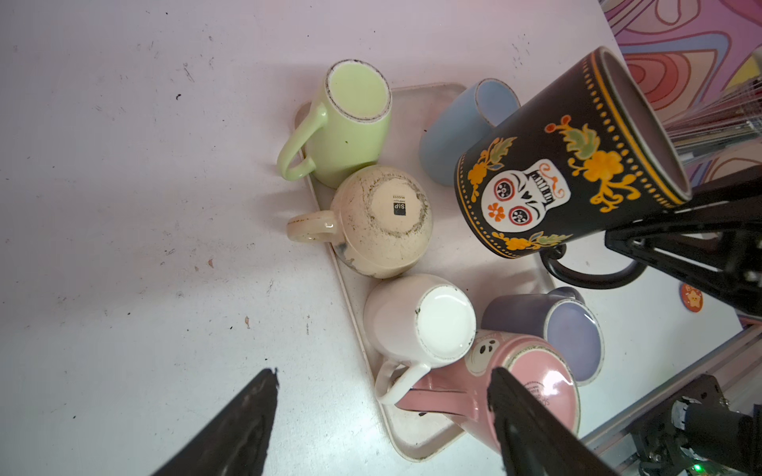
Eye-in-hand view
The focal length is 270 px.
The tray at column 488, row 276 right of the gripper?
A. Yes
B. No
A
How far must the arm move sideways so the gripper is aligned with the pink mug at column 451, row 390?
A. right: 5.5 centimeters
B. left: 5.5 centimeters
A
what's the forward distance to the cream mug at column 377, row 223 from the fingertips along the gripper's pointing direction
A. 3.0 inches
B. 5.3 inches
B
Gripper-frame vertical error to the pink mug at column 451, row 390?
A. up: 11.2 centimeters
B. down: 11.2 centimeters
B
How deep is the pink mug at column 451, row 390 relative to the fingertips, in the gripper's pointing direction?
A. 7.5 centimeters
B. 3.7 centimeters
A
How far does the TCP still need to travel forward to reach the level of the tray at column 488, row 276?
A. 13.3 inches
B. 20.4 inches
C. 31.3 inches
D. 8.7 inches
D
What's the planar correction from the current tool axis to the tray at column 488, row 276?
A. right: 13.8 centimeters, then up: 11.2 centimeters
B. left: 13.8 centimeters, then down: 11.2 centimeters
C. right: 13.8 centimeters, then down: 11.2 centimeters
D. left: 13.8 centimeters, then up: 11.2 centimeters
C
